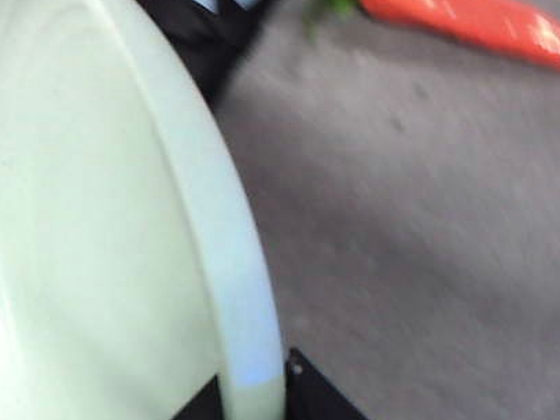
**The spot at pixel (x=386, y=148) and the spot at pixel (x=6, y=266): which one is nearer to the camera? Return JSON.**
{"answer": "spot at pixel (x=6, y=266)"}

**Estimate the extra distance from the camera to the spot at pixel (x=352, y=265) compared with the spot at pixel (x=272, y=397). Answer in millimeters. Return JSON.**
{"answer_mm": 260}

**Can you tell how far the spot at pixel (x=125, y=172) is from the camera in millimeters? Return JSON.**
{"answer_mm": 167}

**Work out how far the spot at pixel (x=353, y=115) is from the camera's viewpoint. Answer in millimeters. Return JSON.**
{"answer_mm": 393}

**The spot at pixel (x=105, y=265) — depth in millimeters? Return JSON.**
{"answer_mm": 191}

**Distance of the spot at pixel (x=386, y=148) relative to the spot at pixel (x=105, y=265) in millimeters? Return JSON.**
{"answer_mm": 225}

